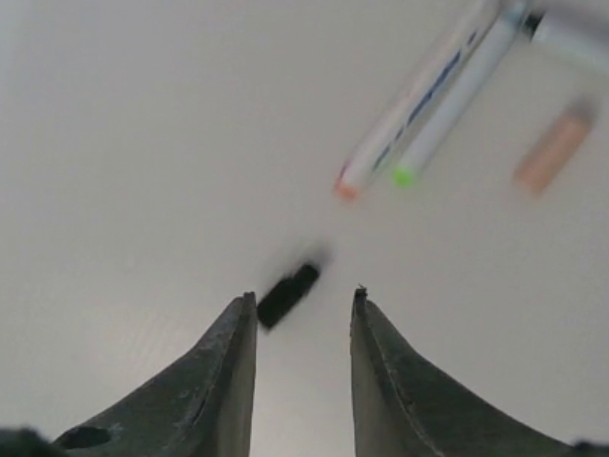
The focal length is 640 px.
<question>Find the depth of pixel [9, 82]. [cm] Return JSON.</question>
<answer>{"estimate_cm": 31.9}</answer>
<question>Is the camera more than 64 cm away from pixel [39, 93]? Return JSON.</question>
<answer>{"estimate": false}</answer>
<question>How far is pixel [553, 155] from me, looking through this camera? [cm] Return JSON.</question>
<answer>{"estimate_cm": 23.5}</answer>
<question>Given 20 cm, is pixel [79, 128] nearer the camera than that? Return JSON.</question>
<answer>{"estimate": false}</answer>
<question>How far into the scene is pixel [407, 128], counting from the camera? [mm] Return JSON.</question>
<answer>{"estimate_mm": 255}</answer>
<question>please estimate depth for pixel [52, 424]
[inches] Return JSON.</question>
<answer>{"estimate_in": 12.8}</answer>
